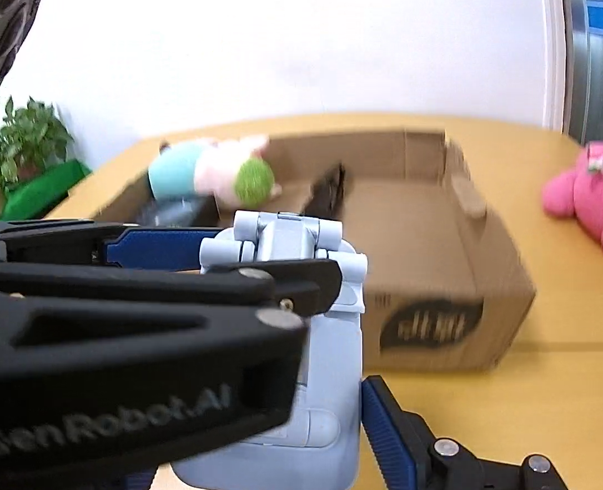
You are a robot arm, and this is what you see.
sensor-to-pixel 202,41 distance	83.1 cm.
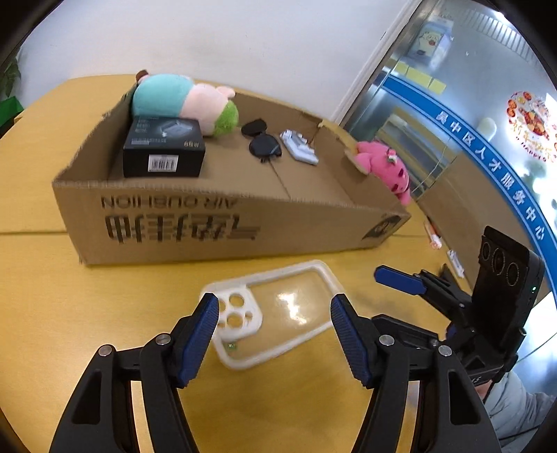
sensor-to-pixel 274,108 distance	41.4 cm.
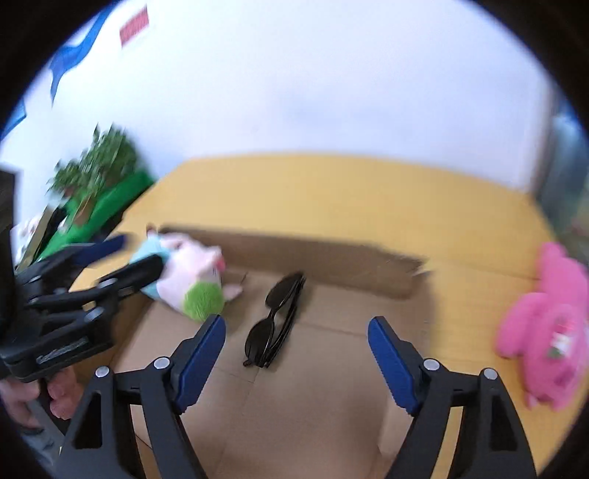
sensor-to-pixel 147,401 distance	5.0 cm.
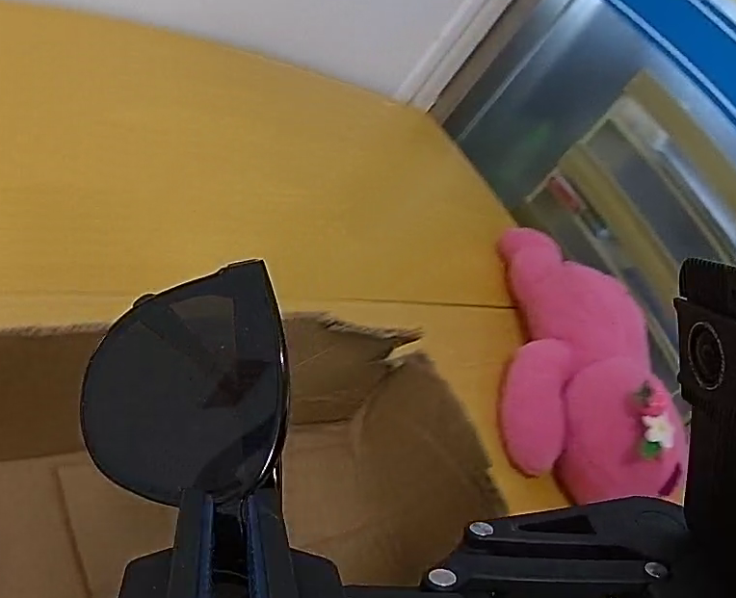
sensor-to-pixel 327,452 distance	32.1 cm.
